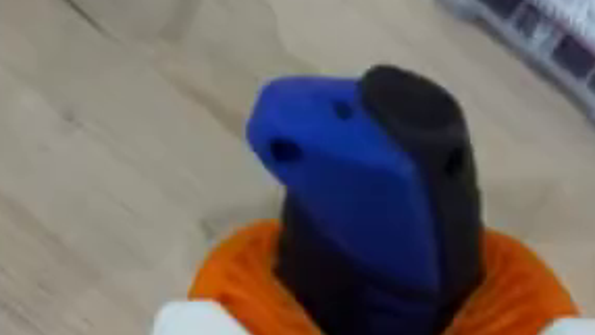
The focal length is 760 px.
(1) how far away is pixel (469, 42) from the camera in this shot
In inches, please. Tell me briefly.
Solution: It's about 15.8 inches away.
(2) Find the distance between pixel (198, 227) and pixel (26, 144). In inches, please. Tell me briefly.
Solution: Close to 3.6 inches.
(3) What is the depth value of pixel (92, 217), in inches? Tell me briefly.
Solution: Roughly 15.1 inches.
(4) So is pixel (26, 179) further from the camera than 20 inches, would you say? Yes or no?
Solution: no
